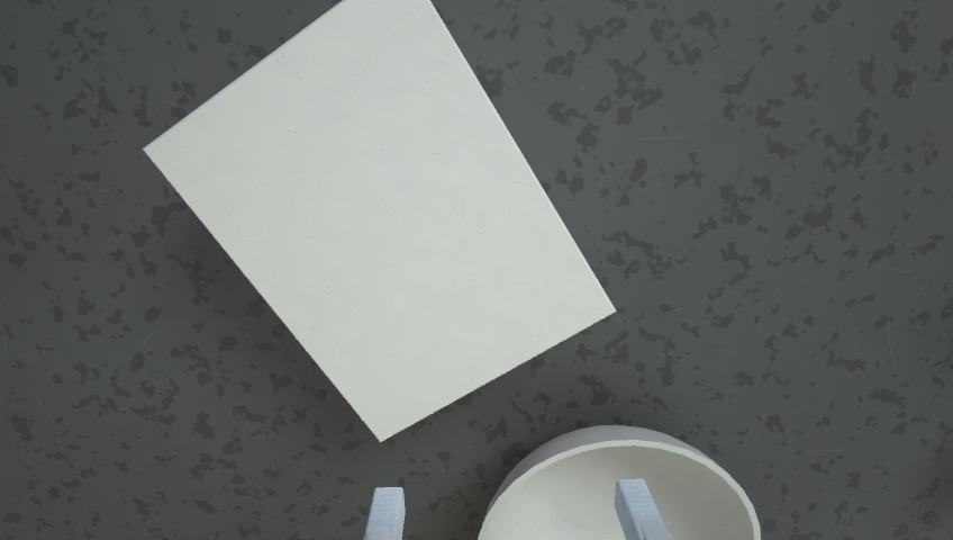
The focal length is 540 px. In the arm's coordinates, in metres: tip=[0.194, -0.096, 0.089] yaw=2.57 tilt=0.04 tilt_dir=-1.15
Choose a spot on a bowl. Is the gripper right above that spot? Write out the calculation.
Bowl: pixel (589, 489)
Spot straight below the gripper: (497, 327)
Offset right in the picture ≈ 0.050 m
Offset up in the picture ≈ -0.096 m
Picture right, in the arm's axes = (cos(yaw), sin(yaw)) = (cos(2.57), sin(2.57)) = (-0.841, 0.541)
Picture up, in the arm's axes = (-sin(yaw), cos(yaw)) = (-0.541, -0.841)
Move = offset right × picture right + offset up × picture up = 0.050 × (-0.841, 0.541) + (-0.096) × (-0.541, -0.841) = (0.010, 0.108) m
Goal = tip + move = (0.194, -0.096) + (0.010, 0.108) = (0.204, 0.012) m
Length of the move = √(0.010² + 0.108²) = 0.108 m
Lined up (within 0.02 m)? 0.108 ≥ 0.02, so no
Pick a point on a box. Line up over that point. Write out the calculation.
Box: pixel (383, 212)
Spot straight below the gripper: (497, 327)
Offset right in the picture ≈ -0.040 m
Offset up in the picture ≈ 0.074 m
Picture right, in the arm's axes = (cos(yaw), sin(yaw)) = (cos(2.57), sin(2.57)) = (-0.841, 0.541)
Picture up, in the arm's axes = (-sin(yaw), cos(yaw)) = (-0.541, -0.841)
Move = offset right × picture right + offset up × picture up = -0.040 × (-0.841, 0.541) + 0.074 × (-0.541, -0.841) = (-0.006, -0.084) m
Goal = tip + move = (0.194, -0.096) + (-0.006, -0.084) = (0.188, -0.180) m
Length of the move = √((-0.006)² + (-0.084)²) = 0.084 m
Lined up before moving (within 0.02 m)? 0.084 ≥ 0.02, so no
